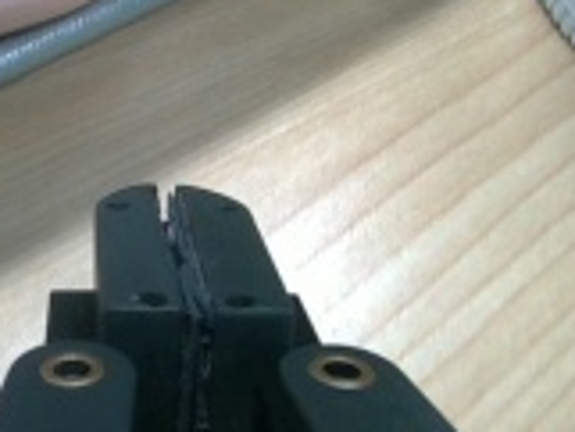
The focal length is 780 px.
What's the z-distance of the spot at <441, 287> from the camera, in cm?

I'd estimate 17.6 cm.

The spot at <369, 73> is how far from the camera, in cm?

Its depth is about 21.3 cm.

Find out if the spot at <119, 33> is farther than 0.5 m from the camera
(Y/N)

N.

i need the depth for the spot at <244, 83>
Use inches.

It's about 7.9 in away.

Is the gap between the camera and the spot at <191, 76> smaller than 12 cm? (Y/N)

N.

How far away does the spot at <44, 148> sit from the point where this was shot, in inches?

The spot at <44, 148> sits about 6.7 in away.

